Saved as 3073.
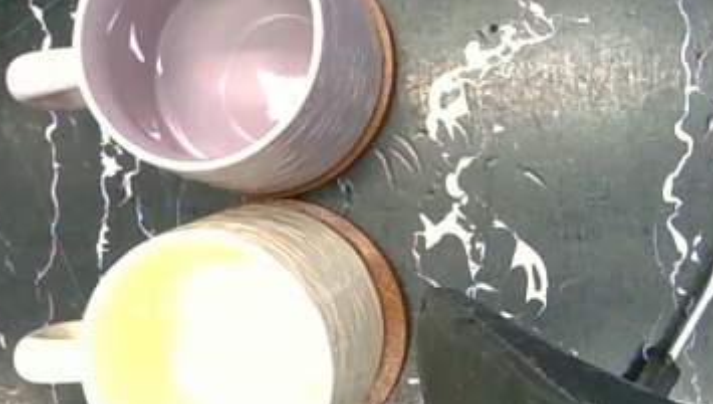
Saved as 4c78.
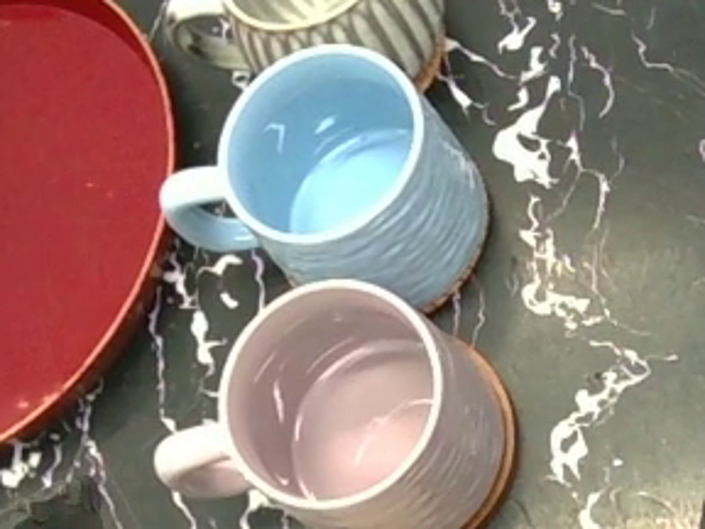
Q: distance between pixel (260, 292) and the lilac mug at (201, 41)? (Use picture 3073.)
114 millimetres
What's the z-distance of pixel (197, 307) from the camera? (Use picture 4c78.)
552 millimetres
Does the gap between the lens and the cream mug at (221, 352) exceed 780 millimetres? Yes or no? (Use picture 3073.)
no
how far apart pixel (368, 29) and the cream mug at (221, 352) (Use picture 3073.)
135 millimetres
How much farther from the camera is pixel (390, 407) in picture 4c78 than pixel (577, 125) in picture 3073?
115 millimetres
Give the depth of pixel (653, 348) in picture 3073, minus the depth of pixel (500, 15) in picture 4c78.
-197 millimetres
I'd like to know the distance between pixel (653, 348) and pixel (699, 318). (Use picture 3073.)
20 millimetres
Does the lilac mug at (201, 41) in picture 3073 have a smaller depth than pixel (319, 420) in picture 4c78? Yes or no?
yes
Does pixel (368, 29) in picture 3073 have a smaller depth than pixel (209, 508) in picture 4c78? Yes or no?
yes
